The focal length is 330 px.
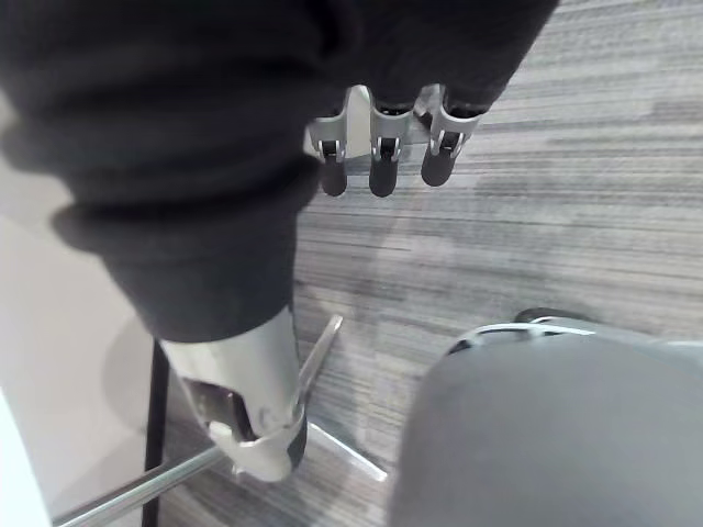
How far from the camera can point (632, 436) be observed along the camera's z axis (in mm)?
85

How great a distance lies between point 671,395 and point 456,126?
4.01 inches

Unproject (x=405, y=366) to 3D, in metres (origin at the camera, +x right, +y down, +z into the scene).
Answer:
(0.126, 0.176, 0.640)

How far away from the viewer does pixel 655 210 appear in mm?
463

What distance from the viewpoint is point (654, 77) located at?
0.465 m

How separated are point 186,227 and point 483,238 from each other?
0.594 meters

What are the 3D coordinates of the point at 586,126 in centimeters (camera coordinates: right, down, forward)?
(37.5, -22.5, 50.5)

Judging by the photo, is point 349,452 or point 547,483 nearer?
point 547,483

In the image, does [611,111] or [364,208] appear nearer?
[611,111]

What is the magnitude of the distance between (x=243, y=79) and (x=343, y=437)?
75.8 cm

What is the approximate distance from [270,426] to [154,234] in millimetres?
47

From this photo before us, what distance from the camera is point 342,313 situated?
711 millimetres

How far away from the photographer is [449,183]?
60.5 centimetres

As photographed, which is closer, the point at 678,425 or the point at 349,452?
the point at 678,425

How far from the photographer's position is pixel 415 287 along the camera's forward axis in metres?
0.632

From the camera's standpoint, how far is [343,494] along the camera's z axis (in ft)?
2.269

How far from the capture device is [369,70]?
52 millimetres

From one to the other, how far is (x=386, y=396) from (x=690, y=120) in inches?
25.04

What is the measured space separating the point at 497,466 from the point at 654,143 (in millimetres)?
600

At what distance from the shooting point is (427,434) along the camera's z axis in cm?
10.8

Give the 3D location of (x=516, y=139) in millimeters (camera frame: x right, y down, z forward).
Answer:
(293, -223, 552)

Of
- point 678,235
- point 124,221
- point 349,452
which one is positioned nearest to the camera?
point 124,221

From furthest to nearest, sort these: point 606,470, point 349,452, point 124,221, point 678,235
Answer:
1. point 349,452
2. point 678,235
3. point 606,470
4. point 124,221
